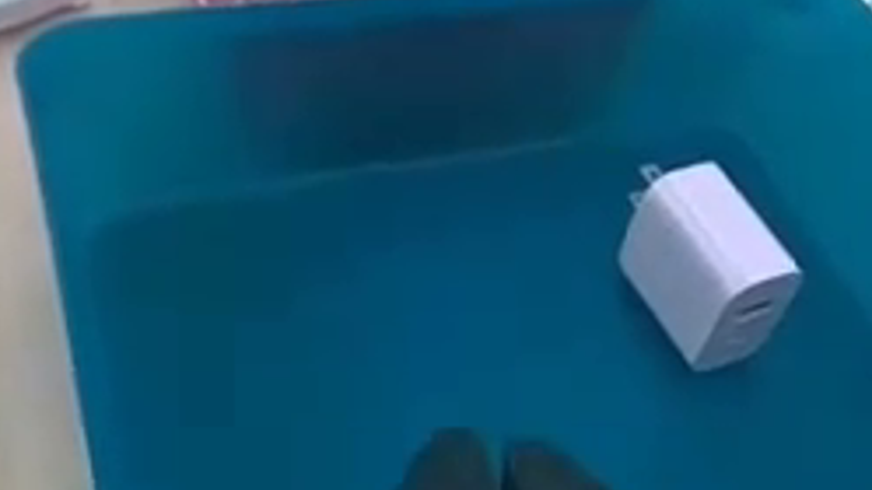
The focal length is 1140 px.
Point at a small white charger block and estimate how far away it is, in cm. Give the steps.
Position in the image: (709, 257)
Edge pixels: (646, 190), (764, 341)
Span in the image = √((764 - 646)² + (341 - 190)²) = 192 px
Physical span ≈ 5.6 cm
Distance = focal length × physical span / span in the image = 1140 × 5.6 / 192 = 33.2 cm
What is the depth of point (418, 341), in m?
0.34
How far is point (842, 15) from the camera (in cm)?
35.7
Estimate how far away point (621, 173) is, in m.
0.39
